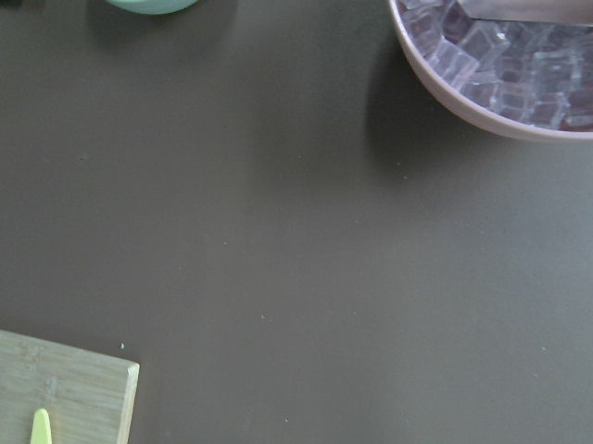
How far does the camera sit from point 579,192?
0.989ft

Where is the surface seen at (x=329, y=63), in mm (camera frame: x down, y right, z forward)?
(-124, 25, 336)

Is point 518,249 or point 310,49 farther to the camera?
point 310,49

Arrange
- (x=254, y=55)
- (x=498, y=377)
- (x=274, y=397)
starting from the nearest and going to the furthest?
1. (x=498, y=377)
2. (x=274, y=397)
3. (x=254, y=55)

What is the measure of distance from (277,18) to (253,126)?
0.296 ft

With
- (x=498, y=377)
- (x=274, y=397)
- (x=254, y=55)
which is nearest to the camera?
(x=498, y=377)

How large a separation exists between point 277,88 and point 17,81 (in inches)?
9.43

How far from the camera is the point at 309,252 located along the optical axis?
329 millimetres

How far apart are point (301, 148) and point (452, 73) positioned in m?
0.122

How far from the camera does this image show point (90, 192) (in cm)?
36.3

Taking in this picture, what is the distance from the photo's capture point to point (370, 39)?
333 mm

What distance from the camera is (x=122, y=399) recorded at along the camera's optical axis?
0.329 metres

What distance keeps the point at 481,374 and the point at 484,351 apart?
16 millimetres

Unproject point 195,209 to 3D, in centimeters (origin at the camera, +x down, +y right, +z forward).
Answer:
(-0.9, -8.3, 34.6)

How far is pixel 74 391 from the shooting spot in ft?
1.104

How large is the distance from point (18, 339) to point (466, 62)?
1.294 ft

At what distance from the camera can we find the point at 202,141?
34.9cm

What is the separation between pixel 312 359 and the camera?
1.059 feet

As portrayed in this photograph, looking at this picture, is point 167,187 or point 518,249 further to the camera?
point 167,187

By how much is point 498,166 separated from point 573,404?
173 mm

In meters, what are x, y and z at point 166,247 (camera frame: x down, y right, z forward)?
(0.022, -0.107, 0.348)

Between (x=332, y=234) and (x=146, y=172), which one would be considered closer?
(x=332, y=234)

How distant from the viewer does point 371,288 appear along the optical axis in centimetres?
32.0
